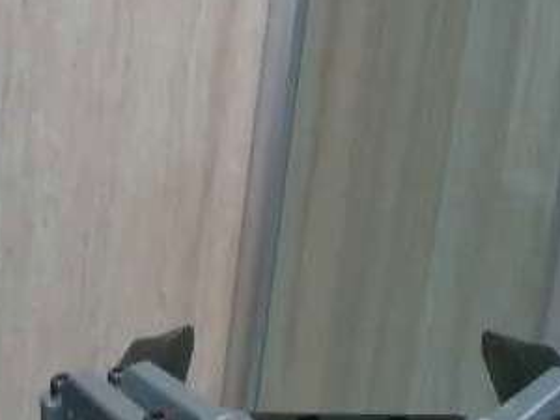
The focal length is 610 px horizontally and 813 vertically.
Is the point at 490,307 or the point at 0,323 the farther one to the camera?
the point at 490,307

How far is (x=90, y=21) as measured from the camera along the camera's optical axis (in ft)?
1.86

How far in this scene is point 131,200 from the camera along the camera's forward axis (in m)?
0.66

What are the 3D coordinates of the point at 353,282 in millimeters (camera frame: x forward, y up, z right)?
(772, -68, 94)

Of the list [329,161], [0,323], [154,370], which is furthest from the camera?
[329,161]

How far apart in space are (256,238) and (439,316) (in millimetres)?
254

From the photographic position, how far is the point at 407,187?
2.377 ft

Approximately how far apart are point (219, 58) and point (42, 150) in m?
0.24

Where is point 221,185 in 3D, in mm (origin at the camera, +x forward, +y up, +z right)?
(778, 24, -74)

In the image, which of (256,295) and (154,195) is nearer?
(154,195)

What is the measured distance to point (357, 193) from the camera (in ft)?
2.50

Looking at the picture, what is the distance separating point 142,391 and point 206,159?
0.60 meters

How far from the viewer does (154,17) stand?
62.9 centimetres

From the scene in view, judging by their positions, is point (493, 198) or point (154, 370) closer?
point (154, 370)

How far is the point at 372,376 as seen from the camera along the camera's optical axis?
2.509ft

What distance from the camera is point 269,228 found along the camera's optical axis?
0.82 m

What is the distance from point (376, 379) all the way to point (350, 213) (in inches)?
6.22

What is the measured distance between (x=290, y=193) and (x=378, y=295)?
156mm

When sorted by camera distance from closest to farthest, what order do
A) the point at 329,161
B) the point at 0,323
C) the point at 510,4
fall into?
the point at 0,323, the point at 510,4, the point at 329,161

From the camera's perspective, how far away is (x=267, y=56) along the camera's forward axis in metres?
0.79

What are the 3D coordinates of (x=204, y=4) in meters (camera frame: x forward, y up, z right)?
(0.685, 0.177, -0.086)

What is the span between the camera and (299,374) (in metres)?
0.82

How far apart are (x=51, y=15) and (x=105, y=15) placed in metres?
0.06
